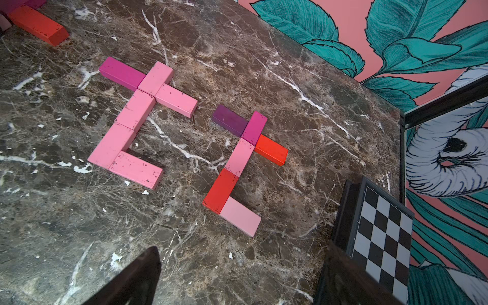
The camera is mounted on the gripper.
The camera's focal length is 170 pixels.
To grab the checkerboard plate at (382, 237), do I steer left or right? My answer: right.
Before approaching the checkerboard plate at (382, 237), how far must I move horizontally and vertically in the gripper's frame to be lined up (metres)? It's 0.24 metres to the right and 0.16 metres down.
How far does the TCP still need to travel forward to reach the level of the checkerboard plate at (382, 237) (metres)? 0.15 metres along the approach axis.
